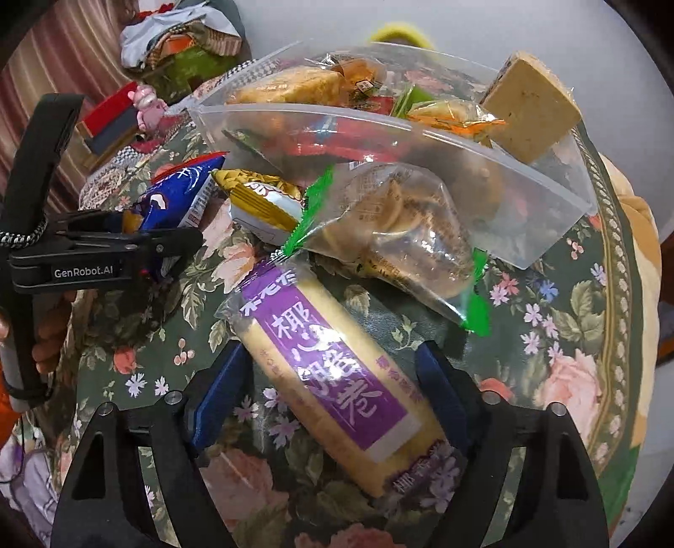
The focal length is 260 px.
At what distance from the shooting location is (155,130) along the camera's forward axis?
67.0cm

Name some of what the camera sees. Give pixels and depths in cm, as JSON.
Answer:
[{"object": "purple-labelled yellow roll", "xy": [337, 379], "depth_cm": 9.0}]

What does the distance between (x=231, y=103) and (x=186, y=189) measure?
6.8cm

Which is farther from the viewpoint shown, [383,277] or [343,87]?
[343,87]

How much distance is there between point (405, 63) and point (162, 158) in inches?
16.13

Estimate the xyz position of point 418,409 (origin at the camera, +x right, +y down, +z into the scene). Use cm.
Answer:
(3.3, 4.8, 8.4)

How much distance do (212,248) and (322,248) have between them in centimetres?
9.3

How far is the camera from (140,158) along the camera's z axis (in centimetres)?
54.2

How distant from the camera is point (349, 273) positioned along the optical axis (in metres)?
0.136

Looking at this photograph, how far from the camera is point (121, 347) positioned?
0.127 m

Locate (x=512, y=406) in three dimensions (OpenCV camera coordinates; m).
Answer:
(0.060, 0.041, 0.062)

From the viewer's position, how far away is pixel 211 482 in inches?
3.34

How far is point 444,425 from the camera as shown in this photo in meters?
0.072

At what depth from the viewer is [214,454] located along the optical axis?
9.5 centimetres

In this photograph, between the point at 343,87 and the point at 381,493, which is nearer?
the point at 381,493

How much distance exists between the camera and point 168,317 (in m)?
0.135

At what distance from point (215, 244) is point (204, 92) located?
0.970 m
